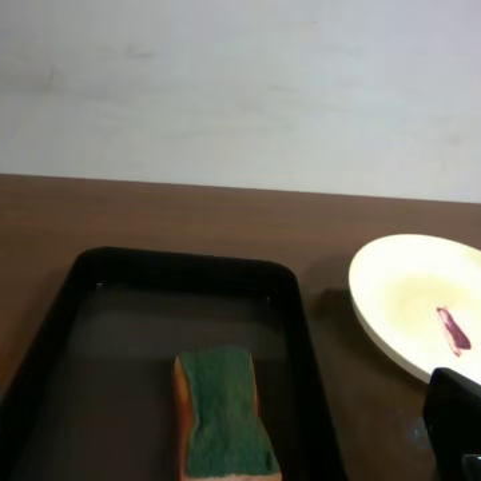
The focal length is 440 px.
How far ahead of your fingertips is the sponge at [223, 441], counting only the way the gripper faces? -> 3.8 inches.
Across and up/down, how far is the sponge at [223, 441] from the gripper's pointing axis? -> 0.2 inches right; 5.3 inches down.
